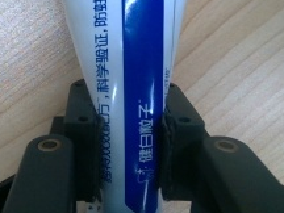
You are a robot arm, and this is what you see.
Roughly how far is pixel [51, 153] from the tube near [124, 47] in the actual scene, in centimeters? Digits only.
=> 3.3
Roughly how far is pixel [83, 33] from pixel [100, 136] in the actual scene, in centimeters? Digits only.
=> 2.9
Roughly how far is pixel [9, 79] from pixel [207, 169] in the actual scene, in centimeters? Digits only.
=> 8.2
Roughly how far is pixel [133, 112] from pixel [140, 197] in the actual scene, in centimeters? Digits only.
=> 2.6
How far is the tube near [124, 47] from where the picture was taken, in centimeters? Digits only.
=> 7.6
